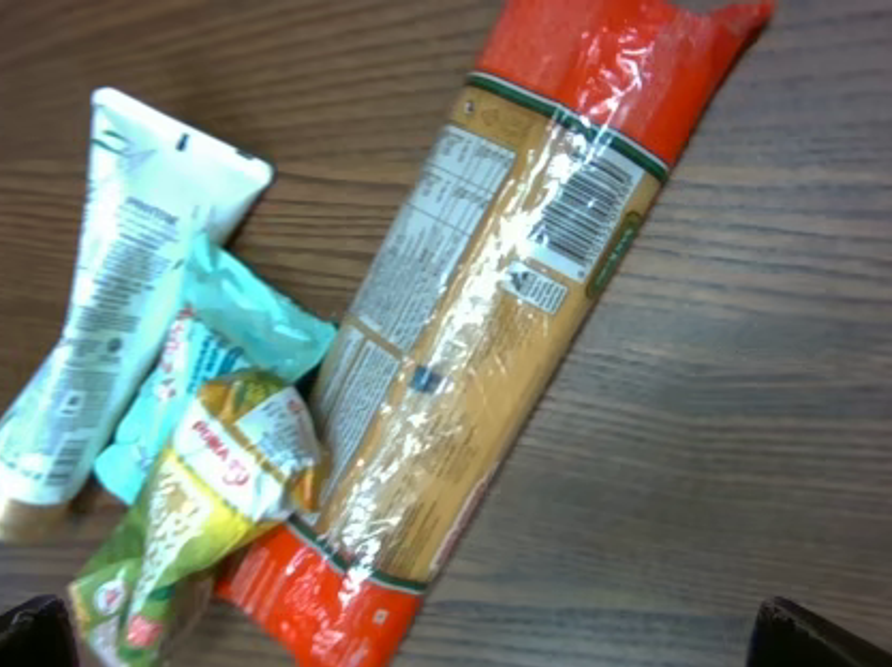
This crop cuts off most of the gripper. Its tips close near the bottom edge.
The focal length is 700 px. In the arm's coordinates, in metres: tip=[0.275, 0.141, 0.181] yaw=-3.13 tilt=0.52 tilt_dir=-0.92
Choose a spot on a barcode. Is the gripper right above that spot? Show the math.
Barcode: at (574, 227)
Spot straight below the gripper: (563, 462)
Offset right in the image ≈ 0.006 m
Offset up in the image ≈ 0.086 m
Image right, in the arm's axes = (cos(yaw), sin(yaw)) = (cos(-3.13), sin(-3.13)) = (-1.000, -0.012)
Image up, in the arm's axes = (-sin(yaw), cos(yaw)) = (0.012, -1.000)
Move = offset right × image right + offset up × image up = 0.006 × (-1.000, -0.012) + 0.086 × (0.012, -1.000) = (-0.005, -0.086) m
Target = tip + move = (0.275, 0.141) + (-0.005, -0.086) = (0.270, 0.055) m
Length of the move = √((-0.005)² + (-0.086)²) = 0.086 m
Lined up (within 0.02 m)? 0.086 ≥ 0.02, so no
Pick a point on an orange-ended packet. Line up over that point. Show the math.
Orange-ended packet: at (597, 75)
Spot straight below the gripper: (563, 462)
Offset right in the image ≈ 0.014 m
Offset up in the image ≈ 0.135 m
Image right, in the arm's axes = (cos(yaw), sin(yaw)) = (cos(-3.13), sin(-3.13)) = (-1.000, -0.012)
Image up, in the arm's axes = (-sin(yaw), cos(yaw)) = (0.012, -1.000)
Move = offset right × image right + offset up × image up = 0.014 × (-1.000, -0.012) + 0.135 × (0.012, -1.000) = (-0.012, -0.135) m
Target = tip + move = (0.275, 0.141) + (-0.012, -0.135) = (0.263, 0.006) m
Length of the move = √((-0.012)² + (-0.135)²) = 0.136 m
Lined up before the move (within 0.02 m)? 0.136 ≥ 0.02, so no
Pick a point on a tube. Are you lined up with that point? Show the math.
Tube: at (174, 184)
Spot straight below the gripper: (563, 462)
Offset right in the image ≈ -0.161 m
Offset up in the image ≈ 0.114 m
Image right, in the arm's axes = (cos(yaw), sin(yaw)) = (cos(-3.13), sin(-3.13)) = (-1.000, -0.012)
Image up, in the arm's axes = (-sin(yaw), cos(yaw)) = (0.012, -1.000)
Move = offset right × image right + offset up × image up = -0.161 × (-1.000, -0.012) + 0.114 × (0.012, -1.000) = (0.162, -0.112) m
Target = tip + move = (0.275, 0.141) + (0.162, -0.112) = (0.437, 0.029) m
Length of the move = √(0.162² + (-0.112)²) = 0.197 m
Lined up (within 0.02 m)? 0.197 ≥ 0.02, so no
